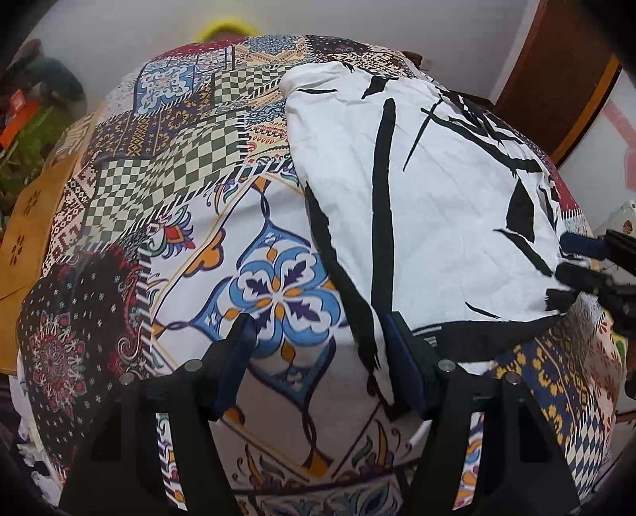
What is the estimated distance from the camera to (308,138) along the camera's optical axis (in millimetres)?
170

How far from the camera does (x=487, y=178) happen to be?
0.159 m

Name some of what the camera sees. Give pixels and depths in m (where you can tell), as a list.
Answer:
- brown wooden door [565,75]
- patterned patchwork bedspread [167,166]: 0.229 m

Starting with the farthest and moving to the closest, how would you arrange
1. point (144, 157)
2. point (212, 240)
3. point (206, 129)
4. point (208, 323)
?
point (144, 157) → point (206, 129) → point (212, 240) → point (208, 323)

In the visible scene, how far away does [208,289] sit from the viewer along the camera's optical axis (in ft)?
0.465

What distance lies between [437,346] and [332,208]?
10.1 centimetres

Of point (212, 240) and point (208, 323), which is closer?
point (208, 323)

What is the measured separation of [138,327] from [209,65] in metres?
0.501

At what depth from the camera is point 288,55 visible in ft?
1.300

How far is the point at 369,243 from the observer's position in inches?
5.47

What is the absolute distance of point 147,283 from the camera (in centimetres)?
14.3

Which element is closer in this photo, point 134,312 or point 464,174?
point 134,312

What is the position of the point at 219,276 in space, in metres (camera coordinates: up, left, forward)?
(-0.013, 0.063, 0.145)

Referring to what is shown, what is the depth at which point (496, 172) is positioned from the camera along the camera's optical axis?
15.7cm

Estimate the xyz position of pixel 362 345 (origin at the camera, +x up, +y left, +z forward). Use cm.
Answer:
(-4.2, -2.0, 11.0)

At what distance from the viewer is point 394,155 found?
0.543 ft

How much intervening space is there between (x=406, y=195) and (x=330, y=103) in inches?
4.09

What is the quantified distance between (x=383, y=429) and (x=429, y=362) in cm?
4.2
